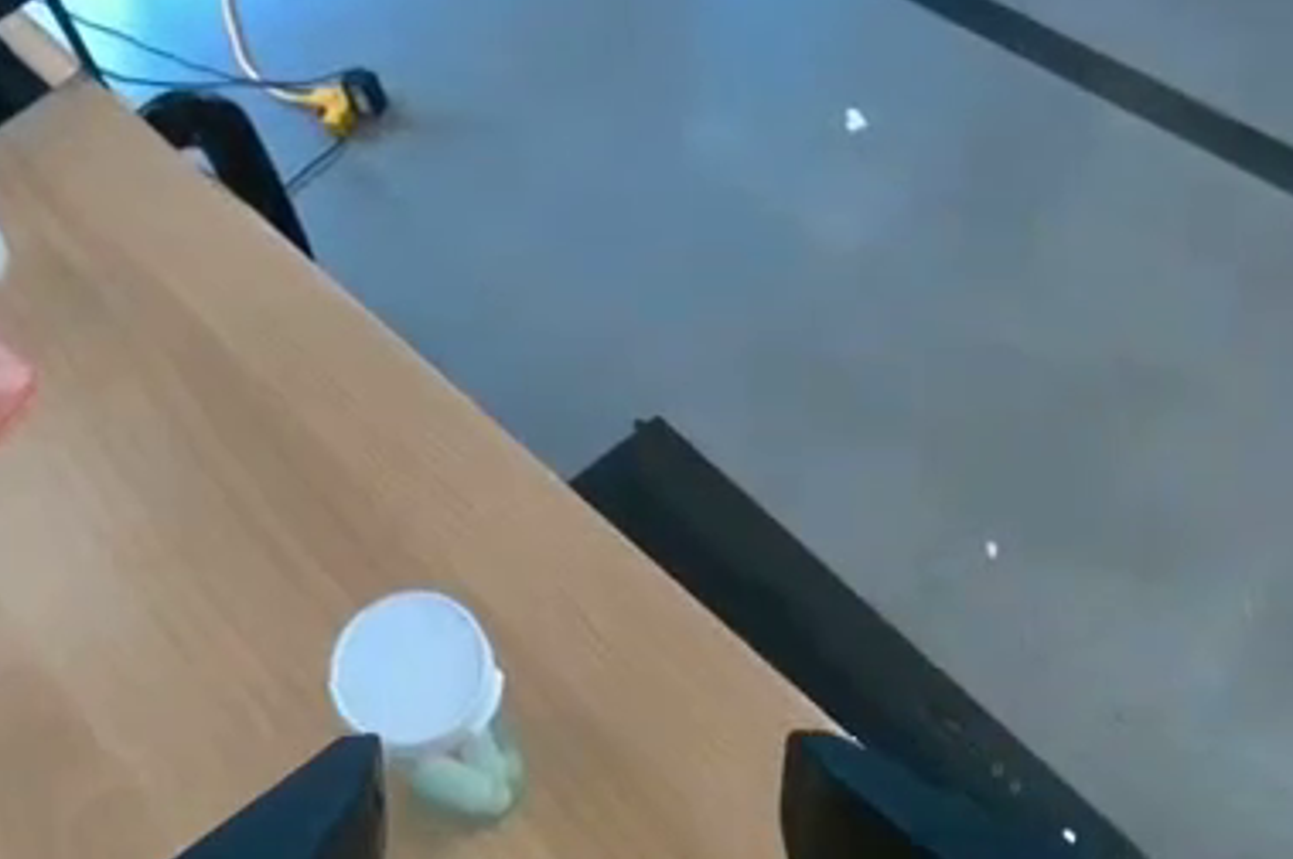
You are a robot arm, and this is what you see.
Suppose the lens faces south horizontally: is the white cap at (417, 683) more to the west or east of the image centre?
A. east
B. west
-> A.
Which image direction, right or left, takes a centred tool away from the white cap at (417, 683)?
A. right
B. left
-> A.
